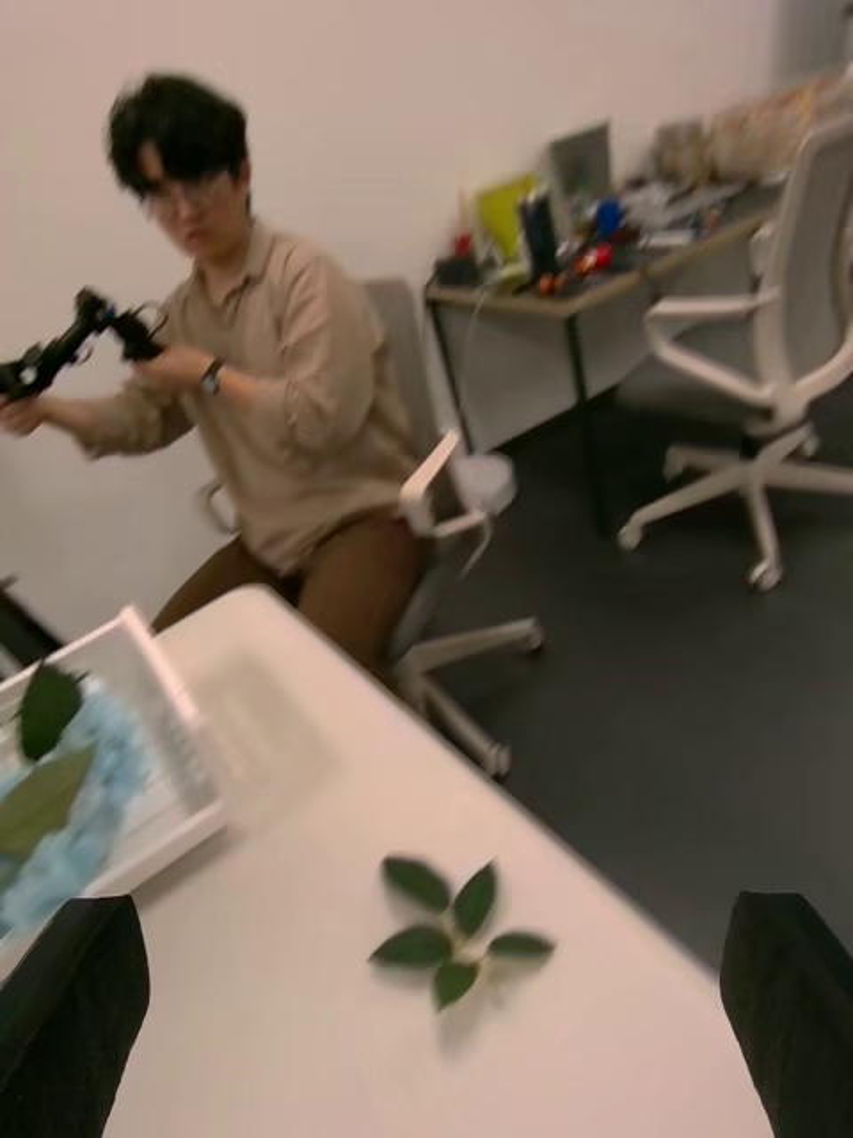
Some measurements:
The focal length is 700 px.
The true length of the broad veined leaf at column 475, row 902, not its pixel size, is 5.1 centimetres.
The real width of the broad veined leaf at column 475, row 902 is roughly 2.6 centimetres.
To fit around the large leaf at column 422, row 882, the fingers should spread 2.7 centimetres.
